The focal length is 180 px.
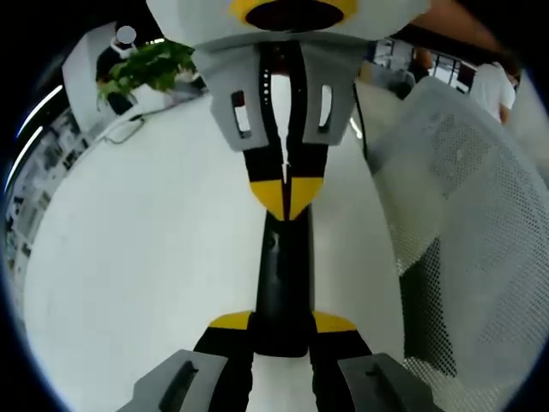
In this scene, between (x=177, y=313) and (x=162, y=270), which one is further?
(x=162, y=270)

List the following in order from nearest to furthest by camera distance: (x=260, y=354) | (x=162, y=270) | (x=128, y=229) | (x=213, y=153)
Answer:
(x=260, y=354) → (x=162, y=270) → (x=128, y=229) → (x=213, y=153)

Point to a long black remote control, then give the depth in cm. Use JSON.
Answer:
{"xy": [281, 275], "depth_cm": 12.8}

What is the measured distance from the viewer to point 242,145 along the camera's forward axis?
0.092 metres

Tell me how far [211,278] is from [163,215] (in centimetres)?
10.3

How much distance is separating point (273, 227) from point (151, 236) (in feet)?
0.456

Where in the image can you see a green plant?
[146,67]

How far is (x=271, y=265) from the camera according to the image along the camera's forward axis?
133mm

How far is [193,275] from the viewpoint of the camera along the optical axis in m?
0.140

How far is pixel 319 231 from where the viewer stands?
162mm

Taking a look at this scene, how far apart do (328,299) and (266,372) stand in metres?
0.075

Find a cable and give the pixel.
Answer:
[141,124]

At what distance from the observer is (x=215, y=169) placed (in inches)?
8.50

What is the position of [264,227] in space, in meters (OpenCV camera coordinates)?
(-0.016, 0.005, 0.156)

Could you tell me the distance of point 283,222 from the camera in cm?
15.1

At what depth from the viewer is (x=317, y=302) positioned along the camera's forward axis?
0.128 metres

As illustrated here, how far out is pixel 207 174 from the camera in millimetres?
211

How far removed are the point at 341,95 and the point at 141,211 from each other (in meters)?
0.247

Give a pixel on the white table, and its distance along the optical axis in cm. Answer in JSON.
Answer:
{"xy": [154, 257], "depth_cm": 14.8}

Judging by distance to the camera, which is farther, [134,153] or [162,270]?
[134,153]

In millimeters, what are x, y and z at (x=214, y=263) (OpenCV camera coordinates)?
(-60, 36, 147)
